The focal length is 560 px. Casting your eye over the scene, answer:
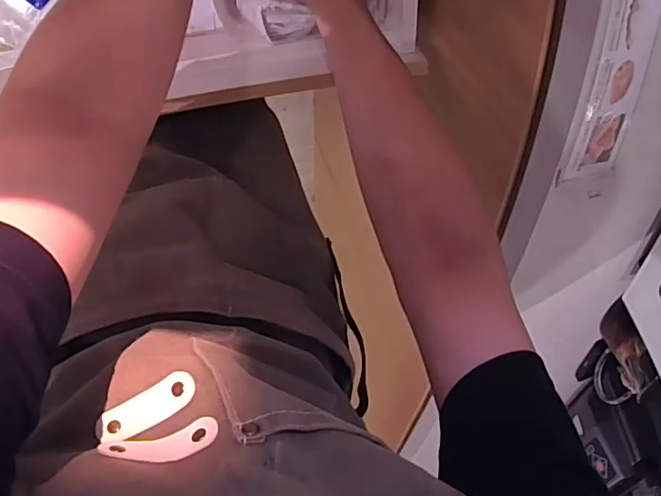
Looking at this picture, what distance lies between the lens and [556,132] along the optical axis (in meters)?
0.432

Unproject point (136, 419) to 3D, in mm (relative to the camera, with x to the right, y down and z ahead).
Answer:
(-100, 95, 282)

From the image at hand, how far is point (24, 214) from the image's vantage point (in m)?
0.198

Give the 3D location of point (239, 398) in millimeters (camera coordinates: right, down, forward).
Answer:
(-43, 75, 271)

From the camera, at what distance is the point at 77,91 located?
0.805 ft

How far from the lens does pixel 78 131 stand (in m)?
0.243

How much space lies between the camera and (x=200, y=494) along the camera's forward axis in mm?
209

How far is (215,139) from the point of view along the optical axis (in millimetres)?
594

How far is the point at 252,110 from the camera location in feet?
2.094

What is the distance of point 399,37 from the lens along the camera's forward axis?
60.9 cm

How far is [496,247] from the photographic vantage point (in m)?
0.372
